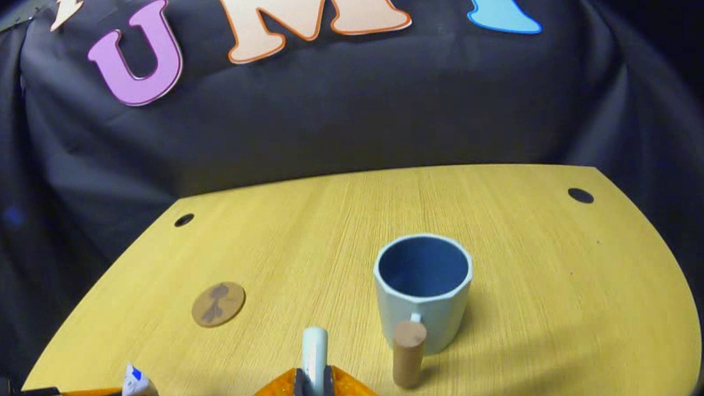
**what is distance of pixel (233,260) to the camera**
41.3 cm

**what is distance of pixel (406,273) to the camera**
24.4 cm

**what is distance of pixel (279,105) to the camera**
55.7 cm

**what is distance of pixel (401,68) to the camera**
50.7 cm

**what is distance of pixel (477,364) to the camera**
19.9 cm

**what is distance of pixel (121,218) to the camera**
62.8 cm

**Give the 3D distance separating pixel (121,218) and pixel (302,211).**
57.6 cm

**If you measured straight from pixel (477,364) to pixel (279,105) with a ruler, what would you get?**
58.8 cm

